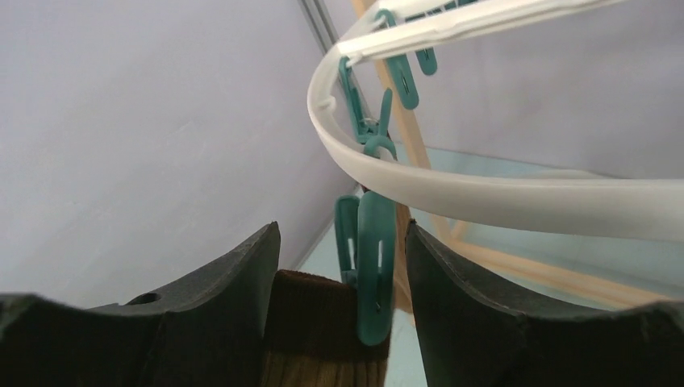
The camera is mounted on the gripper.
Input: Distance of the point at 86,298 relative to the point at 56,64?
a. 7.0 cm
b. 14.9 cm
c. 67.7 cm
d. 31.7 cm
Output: d
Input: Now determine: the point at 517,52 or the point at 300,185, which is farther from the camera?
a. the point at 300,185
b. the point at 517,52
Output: a
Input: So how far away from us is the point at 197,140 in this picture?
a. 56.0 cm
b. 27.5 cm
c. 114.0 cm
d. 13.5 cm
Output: a
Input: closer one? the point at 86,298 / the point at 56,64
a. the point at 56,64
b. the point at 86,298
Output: a
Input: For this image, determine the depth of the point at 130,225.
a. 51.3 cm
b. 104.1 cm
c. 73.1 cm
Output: a
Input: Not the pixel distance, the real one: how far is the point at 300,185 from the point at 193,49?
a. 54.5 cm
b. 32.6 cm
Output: b
